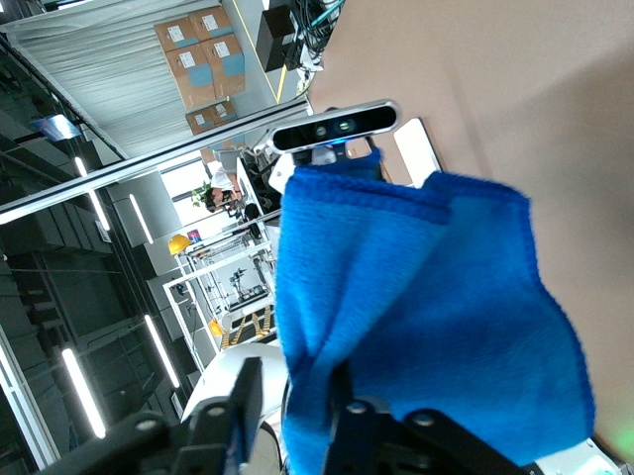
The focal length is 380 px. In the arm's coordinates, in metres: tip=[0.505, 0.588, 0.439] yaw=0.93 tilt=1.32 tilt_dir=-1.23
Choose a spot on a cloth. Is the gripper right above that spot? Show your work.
Cloth: at (412, 284)
Going straight down, the gripper lands: right of the picture
Offset right in the picture ~ -0.007 m
Offset up in the picture ~ 0.028 m
Picture right, in the arm's axes = (cos(yaw), sin(yaw)) = (cos(0.93), sin(0.93)) = (0.598, 0.802)
Picture up, in the arm's axes = (-sin(yaw), cos(yaw)) = (-0.802, 0.598)
Move = offset right * picture right + offset up * picture up = -0.007 * (0.598, 0.802) + 0.028 * (-0.802, 0.598) = (-0.027, 0.011) m
Goal = tip + move = (0.505, 0.588) + (-0.027, 0.011) = (0.478, 0.599) m
Length of the move = sqrt((-0.027)**2 + 0.011**2) = 0.029 m
Lined up (within 0.02 m)? 0.029 >= 0.02, so no
